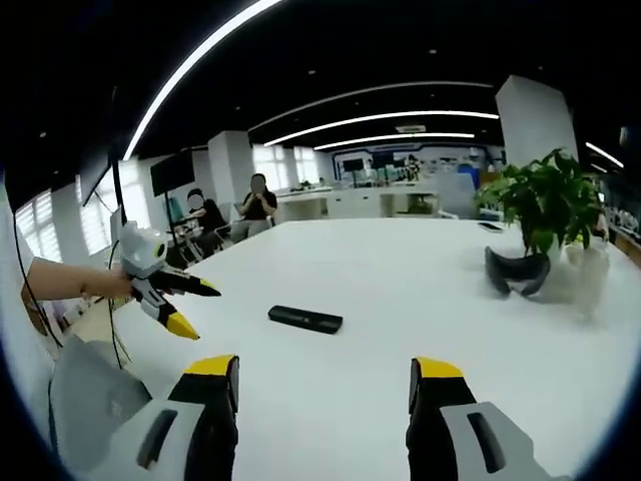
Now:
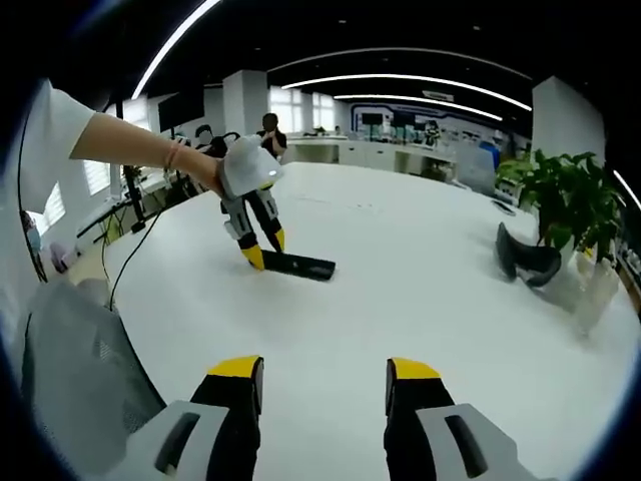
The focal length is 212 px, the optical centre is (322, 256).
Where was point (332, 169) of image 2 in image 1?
[321, 225]
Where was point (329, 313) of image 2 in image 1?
[340, 360]
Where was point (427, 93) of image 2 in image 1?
[400, 129]
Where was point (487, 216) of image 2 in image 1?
[475, 240]
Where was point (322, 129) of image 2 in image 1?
[307, 183]
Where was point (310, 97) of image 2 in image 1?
[292, 152]
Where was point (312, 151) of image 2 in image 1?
[302, 207]
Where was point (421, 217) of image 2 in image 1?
[412, 258]
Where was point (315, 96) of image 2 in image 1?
[297, 150]
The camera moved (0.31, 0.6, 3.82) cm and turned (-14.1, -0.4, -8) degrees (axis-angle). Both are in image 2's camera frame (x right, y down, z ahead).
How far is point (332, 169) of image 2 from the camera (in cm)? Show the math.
In image 1: (321, 225)
Lens distortion: small
Without the rotation = (321, 225) rotated by (14.1, 0.4, 8) degrees = (331, 169)
Shift in x = 331 - 332 = -1 px, too small to triangulate
Estimated depth ~ 101.8 cm
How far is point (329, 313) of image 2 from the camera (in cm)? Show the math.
In image 1: (340, 360)
Lens distortion: too large to triangulate
Estimated depth ~ 27.2 cm
